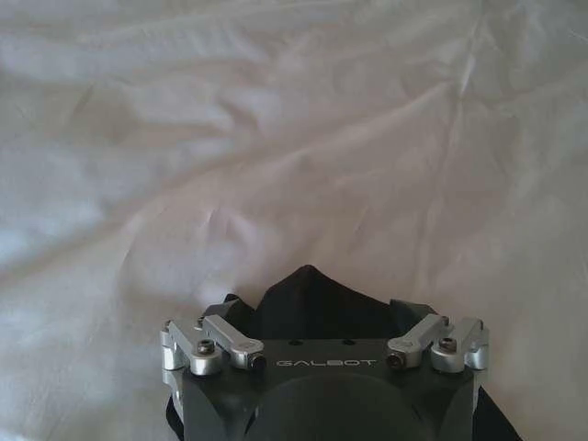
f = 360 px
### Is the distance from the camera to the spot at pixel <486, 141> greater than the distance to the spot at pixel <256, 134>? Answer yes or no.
Yes.

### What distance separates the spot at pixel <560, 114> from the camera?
528 millimetres.

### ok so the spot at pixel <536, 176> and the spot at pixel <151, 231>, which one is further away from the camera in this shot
The spot at pixel <536, 176>.

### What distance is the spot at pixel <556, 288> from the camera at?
338 millimetres.

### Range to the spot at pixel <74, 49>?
299 millimetres.

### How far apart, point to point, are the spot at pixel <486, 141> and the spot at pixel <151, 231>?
387 millimetres.

